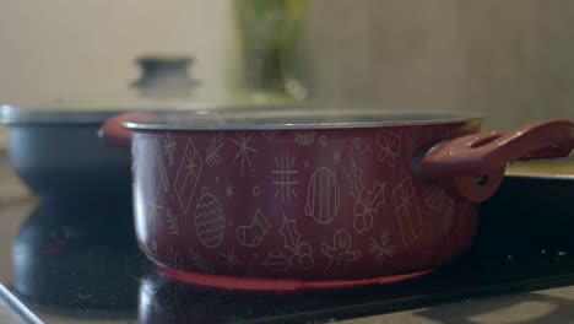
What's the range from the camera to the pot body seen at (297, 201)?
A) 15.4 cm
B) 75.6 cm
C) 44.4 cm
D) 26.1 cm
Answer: B) 75.6 cm
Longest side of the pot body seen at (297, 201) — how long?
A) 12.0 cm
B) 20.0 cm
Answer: B) 20.0 cm
